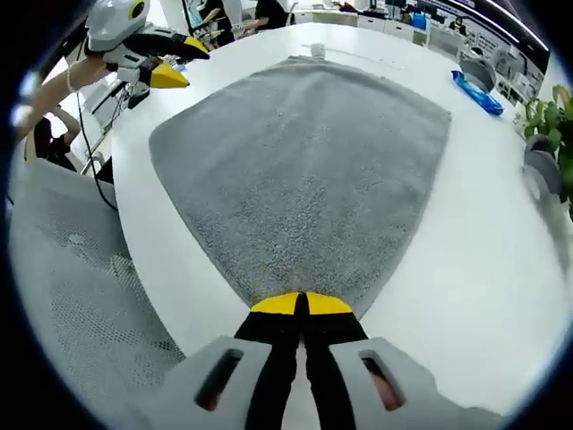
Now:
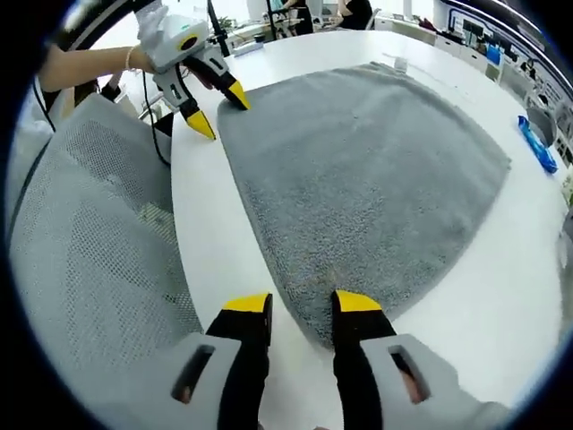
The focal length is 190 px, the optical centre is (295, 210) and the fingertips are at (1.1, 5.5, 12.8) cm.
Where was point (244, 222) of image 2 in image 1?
[199, 251]
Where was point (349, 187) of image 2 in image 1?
[289, 187]
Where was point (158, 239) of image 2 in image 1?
[133, 290]
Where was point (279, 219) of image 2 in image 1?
[230, 240]
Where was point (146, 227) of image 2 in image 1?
[120, 282]
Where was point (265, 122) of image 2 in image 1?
[195, 144]
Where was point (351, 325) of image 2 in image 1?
[319, 328]
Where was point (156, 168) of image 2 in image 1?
[108, 217]
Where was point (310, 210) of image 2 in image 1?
[255, 221]
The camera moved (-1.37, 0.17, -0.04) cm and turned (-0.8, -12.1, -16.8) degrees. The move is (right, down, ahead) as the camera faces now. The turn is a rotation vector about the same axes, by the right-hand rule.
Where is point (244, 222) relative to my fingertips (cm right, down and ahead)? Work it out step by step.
Same point in image 1: (199, 251)
Lens distortion: too large to triangulate
Estimated depth ≈ 16.2 cm
Right of the camera ≈ -4.5 cm
Down from the camera ≈ 1.1 cm
Offset = (right, down, depth) − fingertips = (-4.5, 1.1, 16.2) − (1.1, 5.5, 12.8) = (-5.6, -4.4, 3.4) cm
Between the fingers? no
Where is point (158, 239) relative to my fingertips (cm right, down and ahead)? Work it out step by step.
Same point in image 1: (133, 290)
Lens distortion: too large to triangulate
Estimated depth ≈ 15.9 cm
Right of the camera ≈ -14.5 cm
Down from the camera ≈ 3.1 cm
Offset = (right, down, depth) − fingertips = (-14.5, 3.1, 15.9) − (1.1, 5.5, 12.8) = (-15.6, -2.4, 3.1) cm
Between the fingers? no
